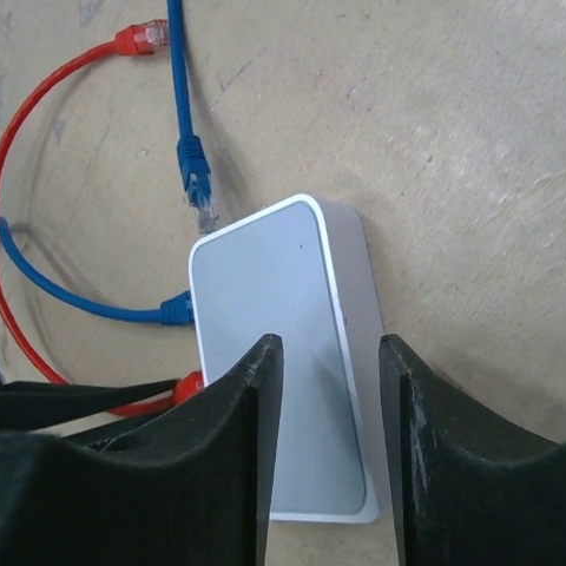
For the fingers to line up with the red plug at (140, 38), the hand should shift 9.3 cm left.
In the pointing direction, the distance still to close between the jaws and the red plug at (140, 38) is 17.7 cm.
